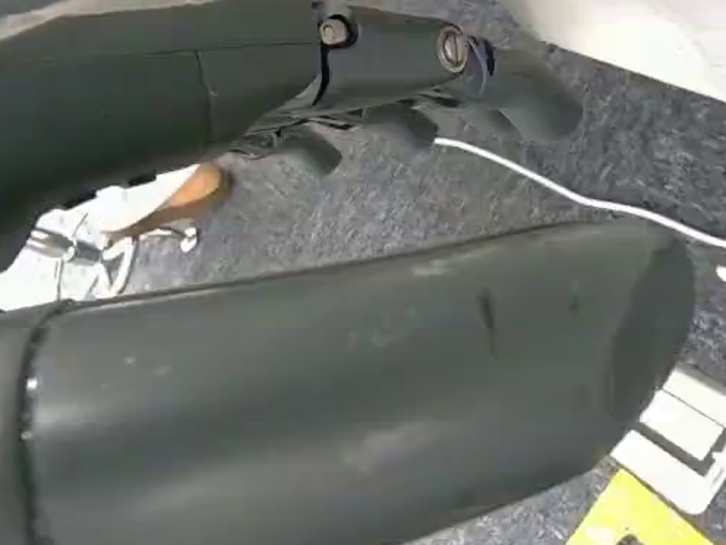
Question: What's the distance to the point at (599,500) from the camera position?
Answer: 62.0 centimeters

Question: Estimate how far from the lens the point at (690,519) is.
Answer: 56.2 centimeters

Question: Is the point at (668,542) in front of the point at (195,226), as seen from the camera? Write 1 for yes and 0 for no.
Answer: 1

